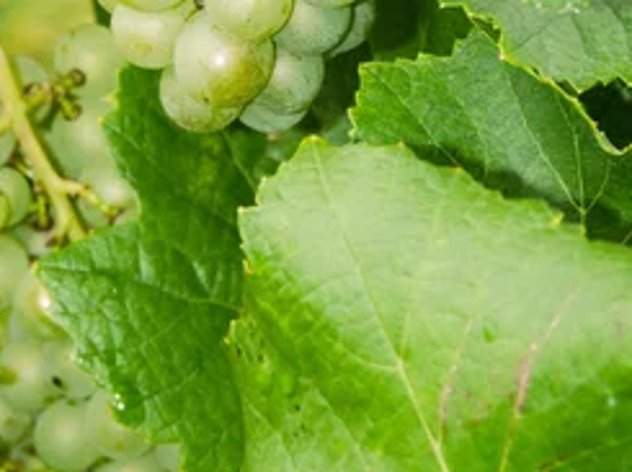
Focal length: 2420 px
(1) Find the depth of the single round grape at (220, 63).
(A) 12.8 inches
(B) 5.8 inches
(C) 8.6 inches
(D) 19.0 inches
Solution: (D)
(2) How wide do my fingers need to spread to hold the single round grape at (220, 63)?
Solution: 0.7 inches
